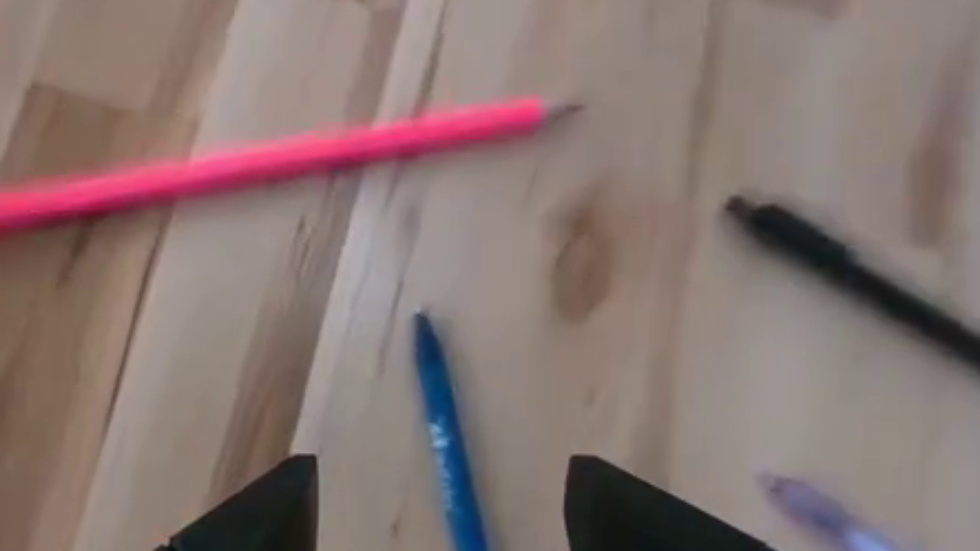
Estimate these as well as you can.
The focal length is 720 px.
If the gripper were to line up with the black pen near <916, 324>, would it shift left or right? Right.
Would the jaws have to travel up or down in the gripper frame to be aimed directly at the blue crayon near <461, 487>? Down.
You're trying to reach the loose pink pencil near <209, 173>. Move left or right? Left.
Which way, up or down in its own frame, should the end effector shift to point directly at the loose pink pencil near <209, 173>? Up.
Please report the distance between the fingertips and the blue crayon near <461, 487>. Approximately 0.071 m.
